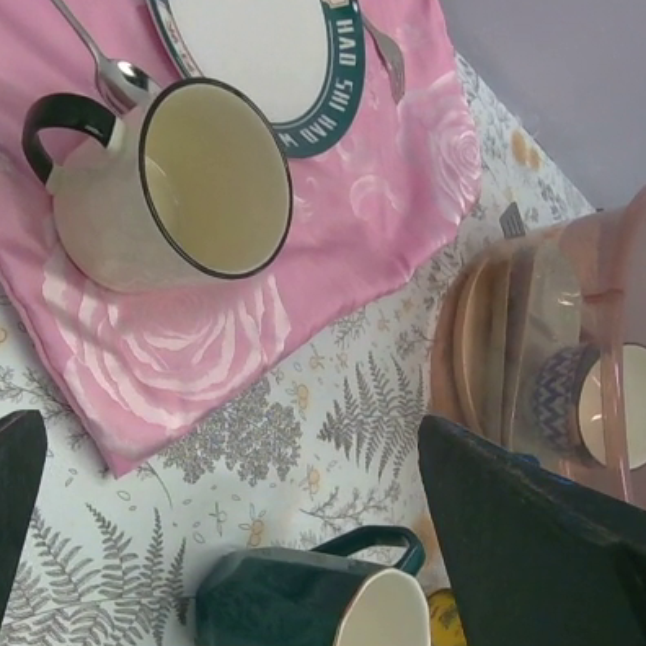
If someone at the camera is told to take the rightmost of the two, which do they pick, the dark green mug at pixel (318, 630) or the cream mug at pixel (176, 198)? the dark green mug
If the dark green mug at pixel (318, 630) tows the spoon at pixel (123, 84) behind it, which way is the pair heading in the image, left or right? right
